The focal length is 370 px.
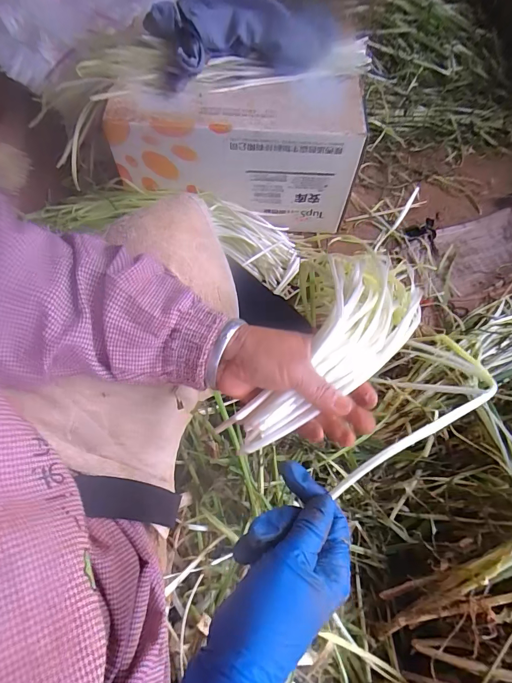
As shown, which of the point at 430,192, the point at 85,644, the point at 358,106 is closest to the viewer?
the point at 85,644

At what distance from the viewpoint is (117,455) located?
0.32 metres

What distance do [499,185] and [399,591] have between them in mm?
907

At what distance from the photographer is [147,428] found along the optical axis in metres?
0.35

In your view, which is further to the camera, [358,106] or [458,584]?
[358,106]

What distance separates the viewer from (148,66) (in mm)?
636

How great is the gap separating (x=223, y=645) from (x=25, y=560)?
0.372 ft

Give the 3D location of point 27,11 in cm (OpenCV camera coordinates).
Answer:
(-48.5, -70.1, 78.7)

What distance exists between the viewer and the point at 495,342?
0.61 meters

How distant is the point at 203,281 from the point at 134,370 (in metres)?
0.11

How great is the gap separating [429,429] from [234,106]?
596mm

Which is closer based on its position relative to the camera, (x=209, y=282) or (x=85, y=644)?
(x=85, y=644)

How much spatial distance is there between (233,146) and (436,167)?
1.914 ft

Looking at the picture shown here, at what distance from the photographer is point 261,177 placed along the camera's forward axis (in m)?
0.68

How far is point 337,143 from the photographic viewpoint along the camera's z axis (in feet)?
2.04

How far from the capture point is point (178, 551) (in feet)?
1.43

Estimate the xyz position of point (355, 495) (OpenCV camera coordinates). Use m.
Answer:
(0.135, 0.209, 0.505)

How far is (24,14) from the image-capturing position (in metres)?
0.78

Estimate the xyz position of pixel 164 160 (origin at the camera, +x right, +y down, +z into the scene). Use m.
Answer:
(-0.162, -0.320, 0.656)

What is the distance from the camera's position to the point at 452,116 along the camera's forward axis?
93.2 cm

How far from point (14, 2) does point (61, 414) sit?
3.275 ft

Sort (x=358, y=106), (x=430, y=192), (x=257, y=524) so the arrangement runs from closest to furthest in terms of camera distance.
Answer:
(x=257, y=524)
(x=358, y=106)
(x=430, y=192)

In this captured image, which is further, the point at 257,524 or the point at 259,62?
the point at 259,62
